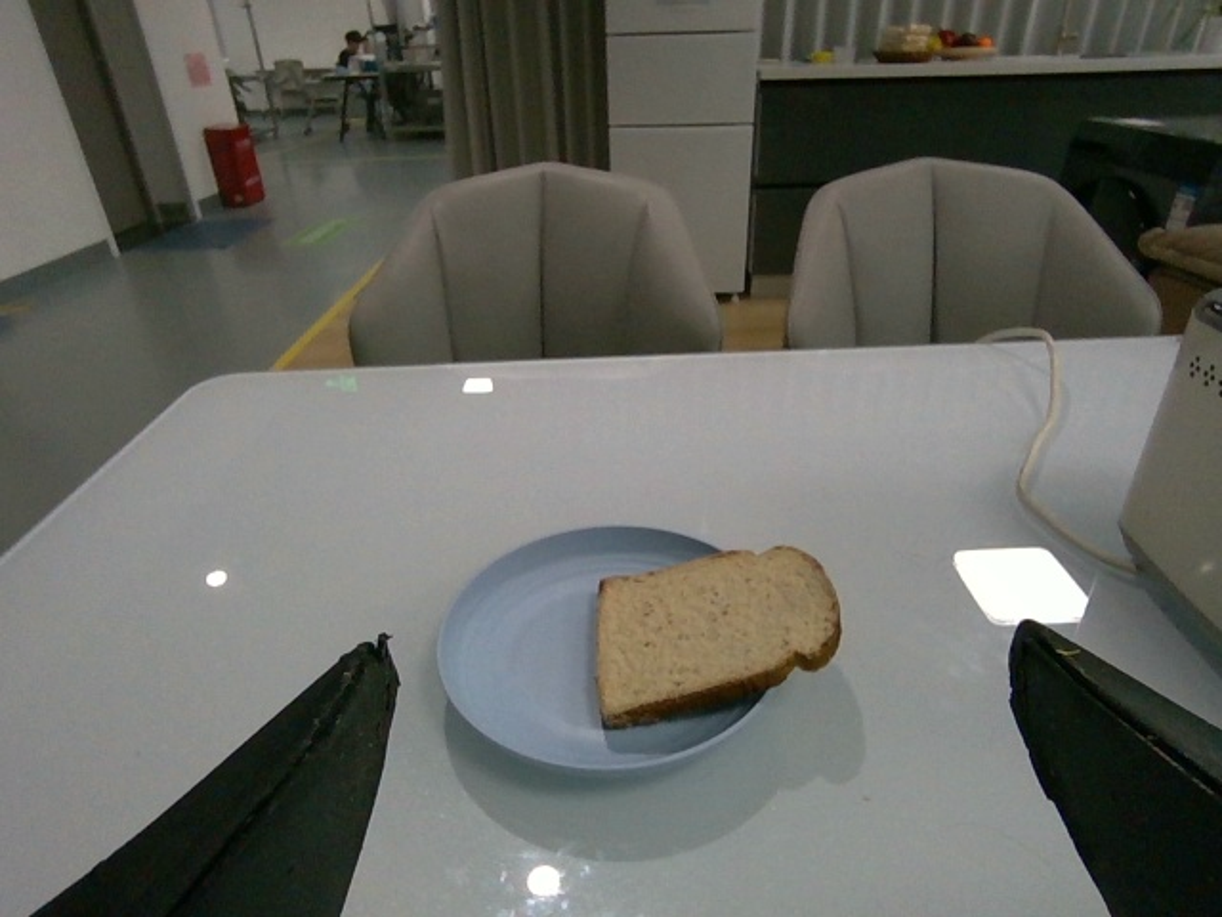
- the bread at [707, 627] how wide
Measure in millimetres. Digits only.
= 136
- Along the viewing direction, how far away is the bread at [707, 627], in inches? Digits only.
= 16.5
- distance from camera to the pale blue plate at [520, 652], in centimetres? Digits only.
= 45.0
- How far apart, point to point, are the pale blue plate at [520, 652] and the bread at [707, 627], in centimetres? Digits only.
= 11.3
